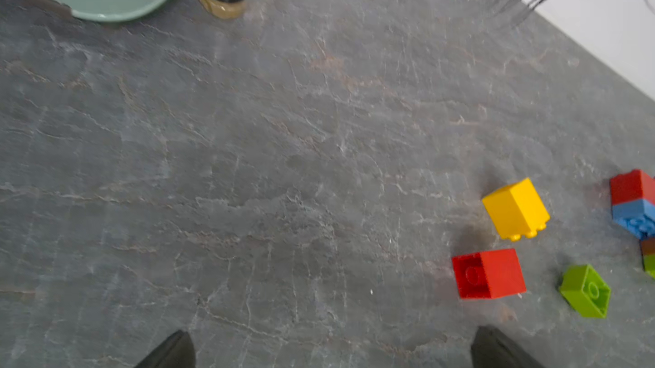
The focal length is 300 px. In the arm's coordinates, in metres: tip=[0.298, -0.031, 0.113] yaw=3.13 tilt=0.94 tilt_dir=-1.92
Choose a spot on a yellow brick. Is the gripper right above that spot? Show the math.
Yellow brick: pixel (515, 207)
Where the gripper would land: (257, 329)
Gap right in the picture ≈ 0.209 m
Gap up in the picture ≈ 0.085 m
Picture right, in the arm's axes = (cos(yaw), sin(yaw)) = (cos(3.13), sin(3.13)) = (-1.000, 0.012)
Picture up, in the arm's axes = (-sin(yaw), cos(yaw)) = (-0.012, -1.000)
Move = gap right × picture right + gap up × picture up = 0.209 × (-1.000, 0.012) + 0.085 × (-0.012, -1.000) = (-0.210, -0.082) m
Goal = tip + move = (0.298, -0.031) + (-0.210, -0.082) = (0.088, -0.113) m
Length of the move = √((-0.210)² + (-0.082)²) = 0.225 m
Lined up (within 0.02 m)? 0.225 ≥ 0.02, so no
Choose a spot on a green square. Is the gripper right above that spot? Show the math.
Green square: pixel (585, 290)
Where the gripper would land: (257, 329)
Gap right in the picture ≈ 0.291 m
Gap up in the picture ≈ 0.023 m
Picture right, in the arm's axes = (cos(yaw), sin(yaw)) = (cos(3.13), sin(3.13)) = (-1.000, 0.012)
Picture up, in the arm's axes = (-sin(yaw), cos(yaw)) = (-0.012, -1.000)
Move = gap right × picture right + gap up × picture up = 0.291 × (-1.000, 0.012) + 0.023 × (-0.012, -1.000) = (-0.291, -0.020) m
Goal = tip + move = (0.298, -0.031) + (-0.291, -0.020) = (0.007, -0.051) m
Length of the move = √((-0.291)² + (-0.020)²) = 0.292 m
Lined up (within 0.02 m)? 0.292 ≥ 0.02, so no
